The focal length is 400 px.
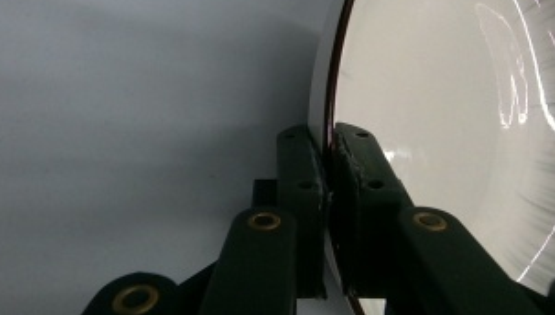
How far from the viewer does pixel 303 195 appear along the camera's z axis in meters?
0.078

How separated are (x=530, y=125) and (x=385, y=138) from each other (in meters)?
0.094

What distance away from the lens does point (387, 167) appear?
0.279 ft

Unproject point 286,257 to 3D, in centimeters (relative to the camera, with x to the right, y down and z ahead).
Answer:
(0.1, 1.5, 6.1)

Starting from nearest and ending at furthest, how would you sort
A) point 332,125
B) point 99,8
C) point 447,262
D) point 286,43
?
1. point 447,262
2. point 332,125
3. point 99,8
4. point 286,43

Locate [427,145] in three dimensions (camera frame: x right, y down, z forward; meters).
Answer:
(0.071, -0.006, 0.186)

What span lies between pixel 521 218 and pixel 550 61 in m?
0.083

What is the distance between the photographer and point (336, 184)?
0.299 feet

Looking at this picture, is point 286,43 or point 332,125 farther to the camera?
point 286,43

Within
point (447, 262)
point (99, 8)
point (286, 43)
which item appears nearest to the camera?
point (447, 262)

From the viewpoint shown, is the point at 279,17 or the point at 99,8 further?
the point at 279,17

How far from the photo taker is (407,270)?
6.4cm

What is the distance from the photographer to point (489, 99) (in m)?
0.201

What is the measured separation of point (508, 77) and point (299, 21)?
0.113 metres

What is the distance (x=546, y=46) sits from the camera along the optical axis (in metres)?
0.197

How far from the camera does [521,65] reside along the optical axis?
0.654ft

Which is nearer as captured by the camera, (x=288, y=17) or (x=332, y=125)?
(x=332, y=125)

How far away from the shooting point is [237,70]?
15.9 centimetres

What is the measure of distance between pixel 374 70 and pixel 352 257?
0.104 m

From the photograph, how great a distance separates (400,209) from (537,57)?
0.582 feet

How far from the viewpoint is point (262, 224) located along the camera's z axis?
0.241ft

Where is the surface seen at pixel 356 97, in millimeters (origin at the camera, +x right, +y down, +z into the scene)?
(32, -24, 158)

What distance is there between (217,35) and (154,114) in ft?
0.151
